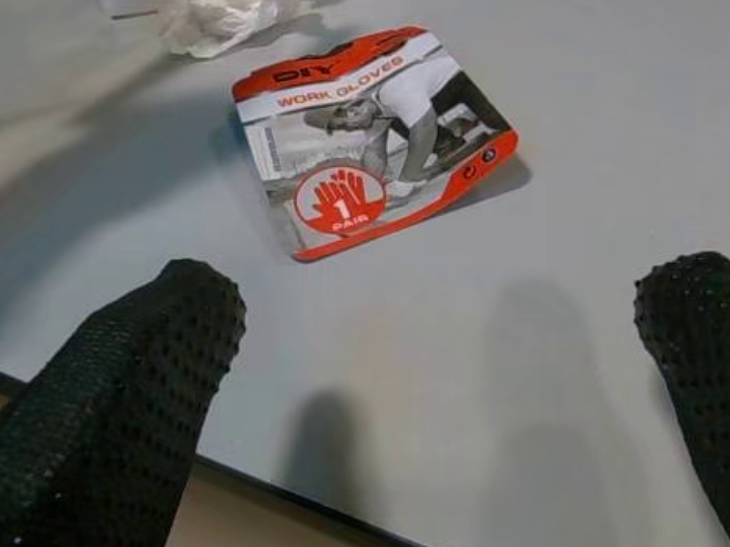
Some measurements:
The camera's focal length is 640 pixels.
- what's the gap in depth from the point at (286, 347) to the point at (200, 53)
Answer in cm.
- about 9.8 cm
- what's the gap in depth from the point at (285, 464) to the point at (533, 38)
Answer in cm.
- about 8.7 cm
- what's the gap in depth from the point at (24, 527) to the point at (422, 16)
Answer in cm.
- about 19.5 cm
